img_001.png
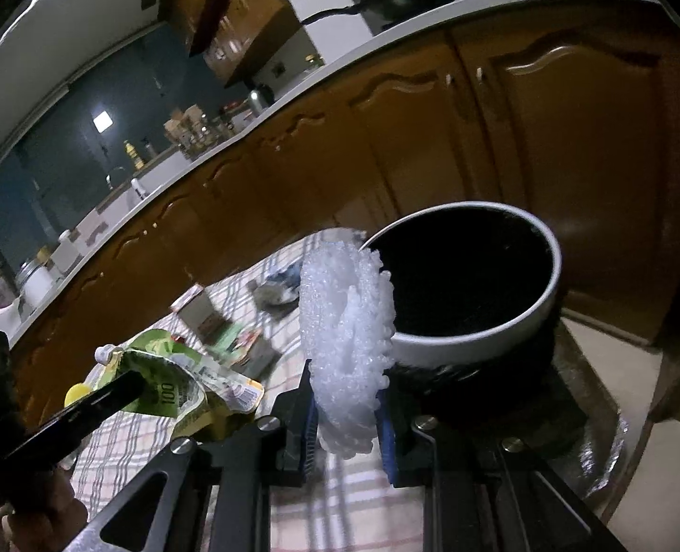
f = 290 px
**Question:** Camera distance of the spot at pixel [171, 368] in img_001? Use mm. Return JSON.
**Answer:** {"result_mm": 151}

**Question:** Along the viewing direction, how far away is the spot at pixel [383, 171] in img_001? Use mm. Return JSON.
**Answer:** {"result_mm": 832}

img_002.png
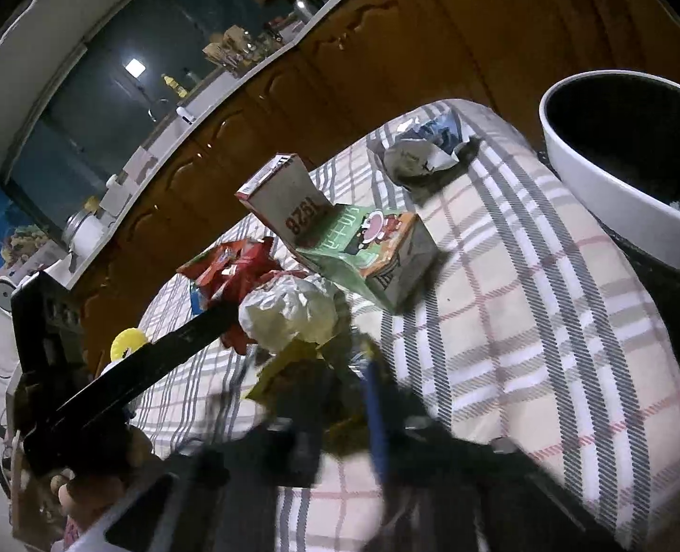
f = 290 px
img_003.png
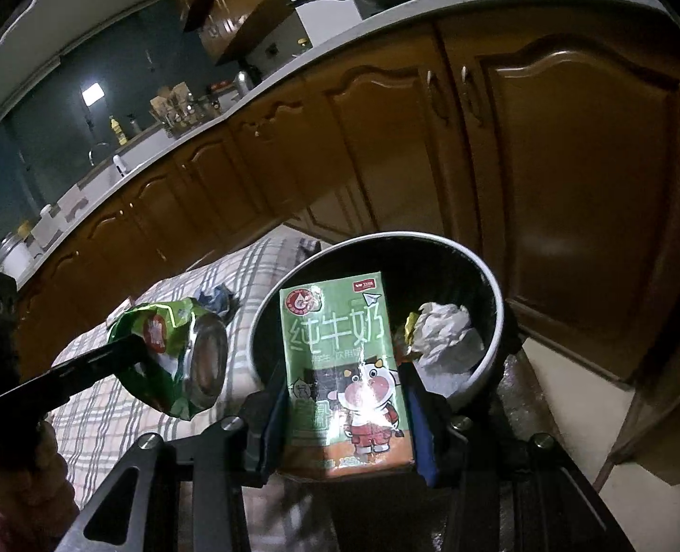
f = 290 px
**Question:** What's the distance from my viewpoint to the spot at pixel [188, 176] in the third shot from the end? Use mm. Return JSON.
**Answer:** {"result_mm": 1323}

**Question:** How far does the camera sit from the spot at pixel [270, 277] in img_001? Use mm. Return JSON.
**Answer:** {"result_mm": 324}

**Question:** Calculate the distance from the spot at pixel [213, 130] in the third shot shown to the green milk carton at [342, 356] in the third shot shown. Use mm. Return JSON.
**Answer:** {"result_mm": 1576}

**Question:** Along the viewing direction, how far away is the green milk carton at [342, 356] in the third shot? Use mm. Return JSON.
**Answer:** {"result_mm": 114}

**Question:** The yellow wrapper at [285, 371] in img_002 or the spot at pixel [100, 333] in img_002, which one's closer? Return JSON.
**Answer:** {"result": "yellow wrapper at [285, 371] in img_002"}

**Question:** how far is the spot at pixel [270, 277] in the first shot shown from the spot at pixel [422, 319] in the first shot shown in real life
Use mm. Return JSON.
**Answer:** {"result_mm": 172}

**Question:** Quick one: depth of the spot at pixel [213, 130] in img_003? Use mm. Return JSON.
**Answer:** {"result_mm": 1299}

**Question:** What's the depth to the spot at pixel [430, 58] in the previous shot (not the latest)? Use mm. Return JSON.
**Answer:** {"result_mm": 639}

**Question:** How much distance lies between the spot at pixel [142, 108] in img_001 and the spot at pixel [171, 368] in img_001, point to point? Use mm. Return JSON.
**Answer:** {"result_mm": 2261}

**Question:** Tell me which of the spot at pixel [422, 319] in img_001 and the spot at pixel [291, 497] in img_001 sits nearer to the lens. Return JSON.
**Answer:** {"result": "spot at pixel [291, 497] in img_001"}

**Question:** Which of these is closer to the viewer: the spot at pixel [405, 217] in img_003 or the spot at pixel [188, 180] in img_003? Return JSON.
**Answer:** {"result": "spot at pixel [405, 217] in img_003"}

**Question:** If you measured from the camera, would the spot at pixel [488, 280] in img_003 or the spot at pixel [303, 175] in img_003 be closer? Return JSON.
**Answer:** {"result": "spot at pixel [488, 280] in img_003"}

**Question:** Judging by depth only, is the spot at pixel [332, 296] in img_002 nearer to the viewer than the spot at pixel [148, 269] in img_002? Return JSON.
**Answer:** {"result": true}

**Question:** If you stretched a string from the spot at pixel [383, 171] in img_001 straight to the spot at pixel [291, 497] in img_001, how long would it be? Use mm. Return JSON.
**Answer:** {"result_mm": 838}

